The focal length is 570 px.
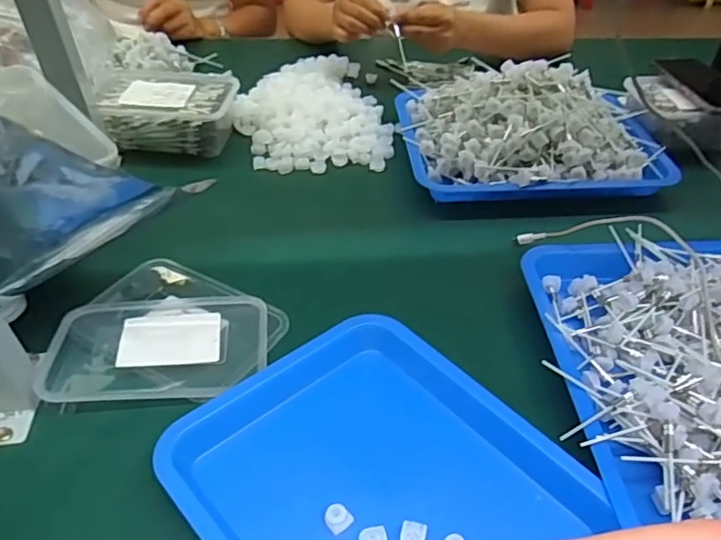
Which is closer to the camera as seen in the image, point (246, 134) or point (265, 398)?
point (265, 398)

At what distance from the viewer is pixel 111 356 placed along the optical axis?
0.485m

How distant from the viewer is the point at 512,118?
68.4cm

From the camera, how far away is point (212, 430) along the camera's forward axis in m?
0.424

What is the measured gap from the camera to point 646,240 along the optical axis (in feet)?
1.874

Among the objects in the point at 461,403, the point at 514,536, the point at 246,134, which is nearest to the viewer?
the point at 514,536

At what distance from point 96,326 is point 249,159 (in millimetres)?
309

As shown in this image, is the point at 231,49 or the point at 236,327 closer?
the point at 236,327

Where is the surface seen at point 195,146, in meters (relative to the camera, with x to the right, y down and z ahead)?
(-0.204, -0.152, 0.753)

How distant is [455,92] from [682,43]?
63.9 centimetres

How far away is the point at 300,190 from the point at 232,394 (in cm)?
33.4

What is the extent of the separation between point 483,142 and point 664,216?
0.261 m

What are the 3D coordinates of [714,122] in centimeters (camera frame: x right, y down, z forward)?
(47.1, -19.5, 74.2)

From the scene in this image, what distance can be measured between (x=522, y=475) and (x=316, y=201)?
0.416 metres

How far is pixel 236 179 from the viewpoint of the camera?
2.336 ft

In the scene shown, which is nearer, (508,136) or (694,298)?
(694,298)

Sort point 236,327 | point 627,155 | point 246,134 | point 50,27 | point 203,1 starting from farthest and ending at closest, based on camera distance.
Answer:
point 203,1 → point 246,134 → point 627,155 → point 50,27 → point 236,327

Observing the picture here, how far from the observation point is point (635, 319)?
0.490 metres

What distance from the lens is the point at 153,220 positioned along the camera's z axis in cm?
62.3

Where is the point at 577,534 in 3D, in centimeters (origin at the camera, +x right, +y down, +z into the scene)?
(15.5, 18.8, 37.8)

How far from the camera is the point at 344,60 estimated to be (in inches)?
37.11

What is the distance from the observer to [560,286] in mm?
557

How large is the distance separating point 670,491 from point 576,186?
387 mm
